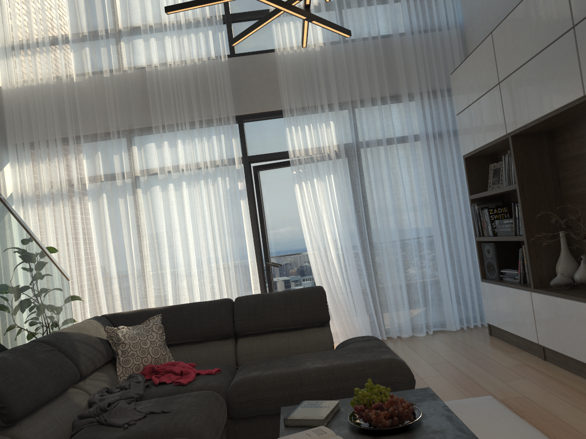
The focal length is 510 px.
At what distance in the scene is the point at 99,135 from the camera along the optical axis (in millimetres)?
5085

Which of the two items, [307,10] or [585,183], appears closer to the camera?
[307,10]

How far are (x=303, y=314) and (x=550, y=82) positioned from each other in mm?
2134

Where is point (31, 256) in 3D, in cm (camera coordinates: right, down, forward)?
(-161, 23, 313)

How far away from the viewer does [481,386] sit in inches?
131

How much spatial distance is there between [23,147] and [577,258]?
5092 mm

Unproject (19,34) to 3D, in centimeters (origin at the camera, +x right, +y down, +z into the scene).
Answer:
(-279, -189, 518)

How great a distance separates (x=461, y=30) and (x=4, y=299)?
481cm

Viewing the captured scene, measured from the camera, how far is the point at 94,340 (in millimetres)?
3034

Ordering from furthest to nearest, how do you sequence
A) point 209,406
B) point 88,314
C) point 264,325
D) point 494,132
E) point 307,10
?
1. point 88,314
2. point 494,132
3. point 264,325
4. point 209,406
5. point 307,10

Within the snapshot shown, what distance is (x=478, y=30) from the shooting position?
4875 mm

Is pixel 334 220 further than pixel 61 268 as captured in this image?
Yes

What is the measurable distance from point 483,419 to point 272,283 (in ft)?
10.0

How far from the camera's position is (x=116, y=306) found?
517 cm

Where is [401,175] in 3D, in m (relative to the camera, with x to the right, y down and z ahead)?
(1.09, -0.44, 5.09)

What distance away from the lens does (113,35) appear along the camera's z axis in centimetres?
516

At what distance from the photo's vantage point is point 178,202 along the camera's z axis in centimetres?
505

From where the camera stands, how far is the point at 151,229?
505cm

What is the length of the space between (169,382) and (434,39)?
4245mm

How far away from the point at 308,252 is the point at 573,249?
2.28 m

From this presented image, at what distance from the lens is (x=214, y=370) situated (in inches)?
115

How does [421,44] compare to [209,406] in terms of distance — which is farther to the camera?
[421,44]

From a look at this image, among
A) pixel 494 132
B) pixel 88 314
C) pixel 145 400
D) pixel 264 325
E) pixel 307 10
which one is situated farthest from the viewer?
pixel 88 314
